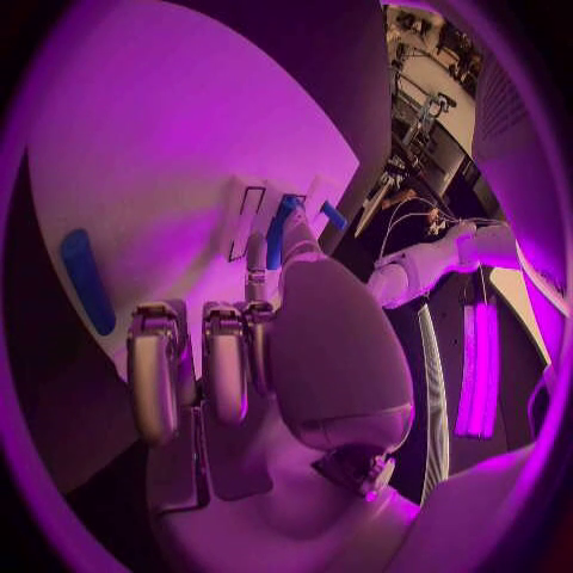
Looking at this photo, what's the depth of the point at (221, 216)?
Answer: 108 millimeters
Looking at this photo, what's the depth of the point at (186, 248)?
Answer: 99 millimeters
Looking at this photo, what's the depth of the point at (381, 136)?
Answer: 272 millimeters
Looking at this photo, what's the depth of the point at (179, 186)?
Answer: 71 millimeters
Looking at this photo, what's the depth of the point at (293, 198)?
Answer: 128 millimeters
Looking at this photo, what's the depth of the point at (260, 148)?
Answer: 97 millimeters
